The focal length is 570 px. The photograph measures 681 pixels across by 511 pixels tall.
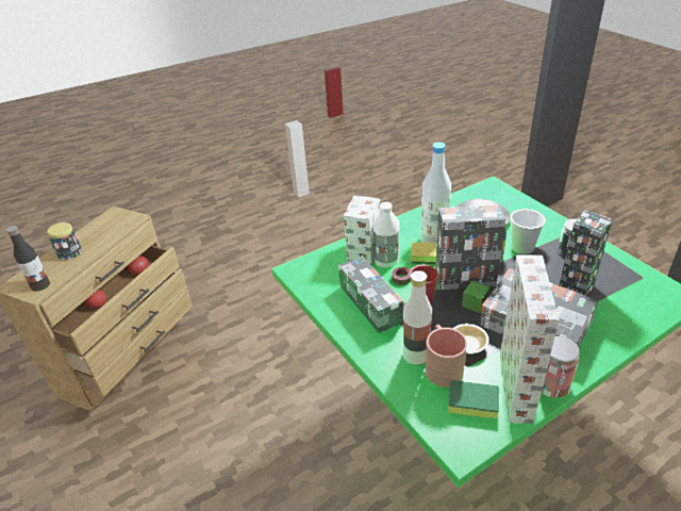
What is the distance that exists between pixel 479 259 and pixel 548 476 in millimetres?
956

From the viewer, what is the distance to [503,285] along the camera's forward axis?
134.7cm

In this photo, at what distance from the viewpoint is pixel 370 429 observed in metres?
2.08

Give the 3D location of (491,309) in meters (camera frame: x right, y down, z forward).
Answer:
(0.346, 0.124, 1.288)

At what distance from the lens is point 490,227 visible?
4.357 ft

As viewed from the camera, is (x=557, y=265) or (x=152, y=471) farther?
(x=152, y=471)

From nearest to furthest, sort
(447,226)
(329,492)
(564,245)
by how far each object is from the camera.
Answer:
1. (447,226)
2. (564,245)
3. (329,492)

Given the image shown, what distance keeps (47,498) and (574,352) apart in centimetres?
177.8

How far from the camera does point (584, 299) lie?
1.29 m

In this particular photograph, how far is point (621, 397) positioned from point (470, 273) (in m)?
1.13

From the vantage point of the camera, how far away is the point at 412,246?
5.086ft

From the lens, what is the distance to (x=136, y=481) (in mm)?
1985

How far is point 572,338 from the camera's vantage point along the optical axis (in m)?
1.20

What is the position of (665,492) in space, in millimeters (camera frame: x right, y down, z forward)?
(1069, 780, 1801)

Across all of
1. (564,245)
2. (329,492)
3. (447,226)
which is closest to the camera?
(447,226)

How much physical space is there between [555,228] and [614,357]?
1.638ft

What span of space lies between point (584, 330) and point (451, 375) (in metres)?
0.33

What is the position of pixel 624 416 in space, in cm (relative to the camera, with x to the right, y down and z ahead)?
(104.9, 59.7, 203.8)

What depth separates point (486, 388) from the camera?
3.806ft

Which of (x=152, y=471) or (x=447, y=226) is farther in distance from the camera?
(x=152, y=471)

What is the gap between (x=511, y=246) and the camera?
1.57 metres

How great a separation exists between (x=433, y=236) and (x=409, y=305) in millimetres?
431

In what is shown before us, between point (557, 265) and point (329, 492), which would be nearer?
point (557, 265)
